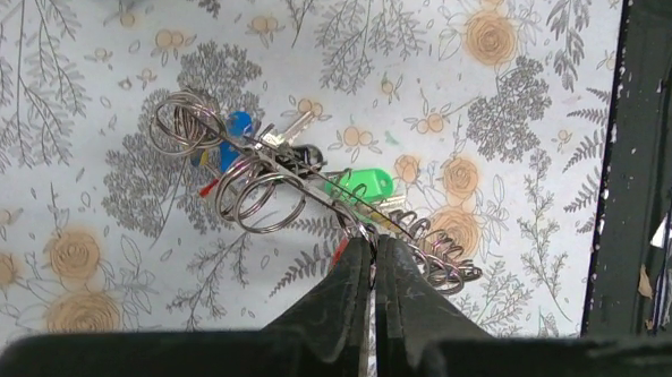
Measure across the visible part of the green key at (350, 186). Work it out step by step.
Real size ≈ 4.6 cm
Edges: (325, 186), (393, 186)
Size in pixels = 393 - 325 = 68 px
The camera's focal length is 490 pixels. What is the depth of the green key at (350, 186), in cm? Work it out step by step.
Depth = focal length * real size / size in pixels = 490 * 4.6 / 68 = 33.1 cm
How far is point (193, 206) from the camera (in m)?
0.30
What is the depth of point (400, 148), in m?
0.34
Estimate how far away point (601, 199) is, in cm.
37.7
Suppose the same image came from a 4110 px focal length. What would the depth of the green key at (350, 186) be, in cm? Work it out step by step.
Depth = focal length * real size / size in pixels = 4110 * 4.6 / 68 = 278.0 cm
